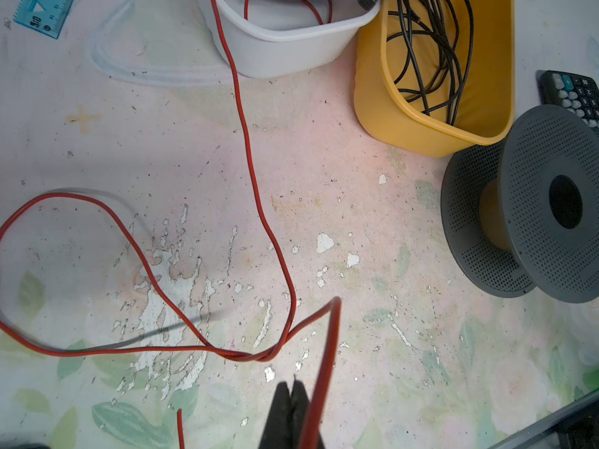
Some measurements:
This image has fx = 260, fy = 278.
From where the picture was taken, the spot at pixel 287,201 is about 26 cm away.
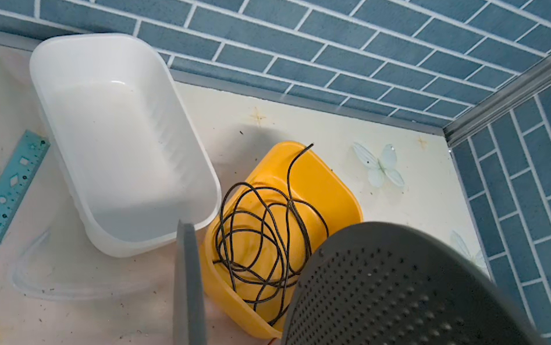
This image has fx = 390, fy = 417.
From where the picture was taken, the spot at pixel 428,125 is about 95 cm away.
